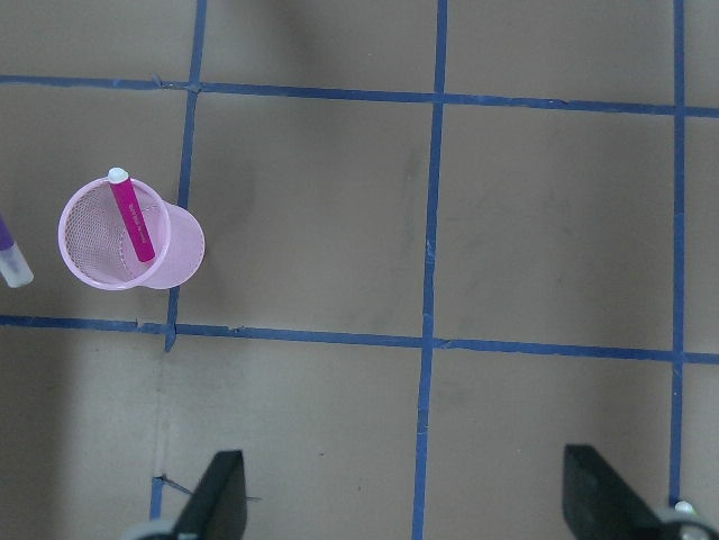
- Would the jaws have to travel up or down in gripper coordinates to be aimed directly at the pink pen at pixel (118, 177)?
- up
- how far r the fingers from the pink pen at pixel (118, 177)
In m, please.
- 0.326 m
